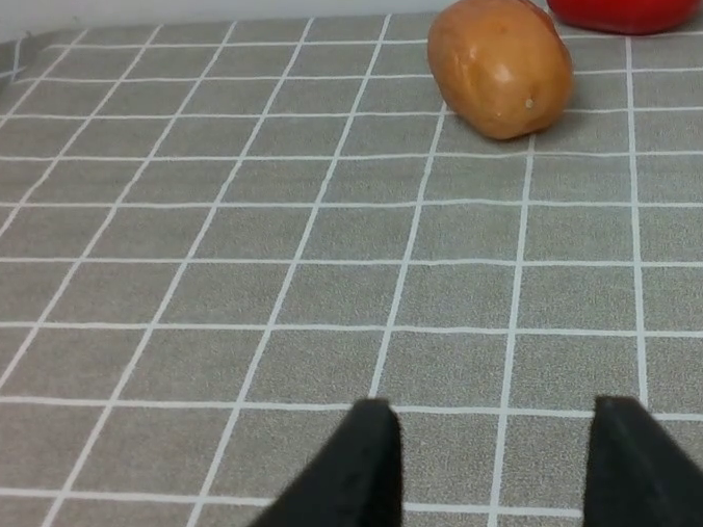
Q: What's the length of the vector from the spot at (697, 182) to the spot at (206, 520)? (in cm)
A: They're about 23.8 cm apart.
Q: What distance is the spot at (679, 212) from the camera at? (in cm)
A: I'd say 37.2 cm.
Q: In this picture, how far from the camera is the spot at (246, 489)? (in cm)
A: Close to 30.5 cm.
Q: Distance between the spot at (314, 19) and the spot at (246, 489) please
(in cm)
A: approx 33.8 cm
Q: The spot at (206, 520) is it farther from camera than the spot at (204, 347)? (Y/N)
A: N
